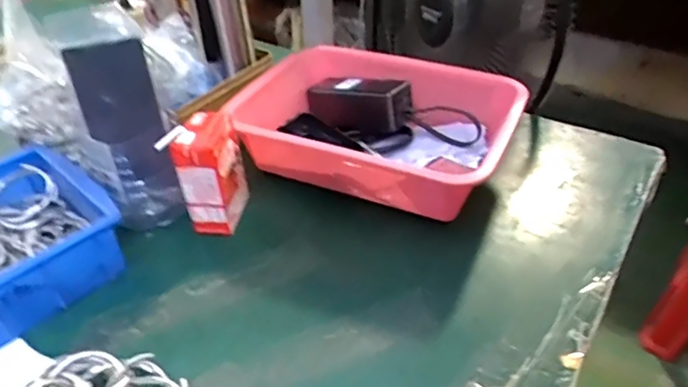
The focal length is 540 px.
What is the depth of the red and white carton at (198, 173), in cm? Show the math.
Edges: (179, 125), (232, 234)
Physical span ~ 12.2 cm
Span in pixels = sqrt((232 - 179)**2 + (234 - 125)**2) = 121 px
Depth = focal length * physical span / span in pixels = 540 * 12.2 / 121 = 54.4 cm
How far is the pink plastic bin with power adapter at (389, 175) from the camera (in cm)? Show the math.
Edges: (241, 90), (500, 162)
Physical span ~ 30.6 cm
Span in pixels = sqrt((500 - 241)**2 + (162 - 90)**2) = 269 px
Depth = focal length * physical span / span in pixels = 540 * 30.6 / 269 = 61.4 cm
